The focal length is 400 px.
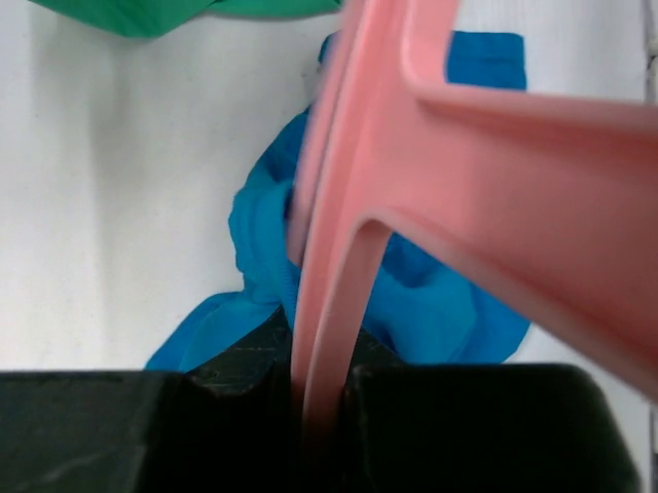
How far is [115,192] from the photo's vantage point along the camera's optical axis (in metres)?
0.388

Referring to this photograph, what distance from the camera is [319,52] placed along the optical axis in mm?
326

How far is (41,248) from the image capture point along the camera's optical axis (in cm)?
41.6

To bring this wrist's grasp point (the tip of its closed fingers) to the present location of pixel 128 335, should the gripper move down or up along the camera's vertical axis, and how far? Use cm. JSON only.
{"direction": "down", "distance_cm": 6.4}

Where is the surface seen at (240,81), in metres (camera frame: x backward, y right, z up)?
(-0.348, -0.080, 0.148)

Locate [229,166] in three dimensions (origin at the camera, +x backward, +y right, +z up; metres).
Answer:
(-0.352, -0.089, 0.075)

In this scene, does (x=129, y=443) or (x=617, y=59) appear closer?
(x=129, y=443)

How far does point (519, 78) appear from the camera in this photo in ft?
0.917

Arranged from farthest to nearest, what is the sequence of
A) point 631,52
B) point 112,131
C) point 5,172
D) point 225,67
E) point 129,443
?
point 5,172 > point 112,131 > point 225,67 > point 631,52 > point 129,443

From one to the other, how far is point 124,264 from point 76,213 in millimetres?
79

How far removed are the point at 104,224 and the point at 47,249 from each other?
7.9 cm

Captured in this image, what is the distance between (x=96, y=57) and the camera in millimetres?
392

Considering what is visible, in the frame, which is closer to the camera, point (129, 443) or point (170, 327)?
point (129, 443)

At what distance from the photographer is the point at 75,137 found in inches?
15.78

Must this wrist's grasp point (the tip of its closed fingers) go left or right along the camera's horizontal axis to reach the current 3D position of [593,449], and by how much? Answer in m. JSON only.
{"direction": "right", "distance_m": 0.025}

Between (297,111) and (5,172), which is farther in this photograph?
(5,172)

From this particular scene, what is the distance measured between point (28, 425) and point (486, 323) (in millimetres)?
275

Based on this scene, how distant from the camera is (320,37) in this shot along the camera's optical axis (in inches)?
12.84

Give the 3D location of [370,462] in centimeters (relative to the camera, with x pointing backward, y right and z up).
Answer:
(-2.9, 0.3, -1.5)

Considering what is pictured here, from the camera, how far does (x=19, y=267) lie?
42.6 centimetres

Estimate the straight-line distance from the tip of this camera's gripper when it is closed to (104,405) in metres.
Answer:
0.119

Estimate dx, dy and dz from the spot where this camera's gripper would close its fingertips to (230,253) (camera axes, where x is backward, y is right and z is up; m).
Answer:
(-0.203, -0.083, 0.015)

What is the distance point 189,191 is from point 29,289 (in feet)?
0.728

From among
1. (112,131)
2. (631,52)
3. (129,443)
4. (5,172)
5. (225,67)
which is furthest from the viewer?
(5,172)

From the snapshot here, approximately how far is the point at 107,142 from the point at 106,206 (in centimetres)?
6.3

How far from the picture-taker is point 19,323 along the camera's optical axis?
1.403 ft

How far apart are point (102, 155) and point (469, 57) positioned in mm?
344
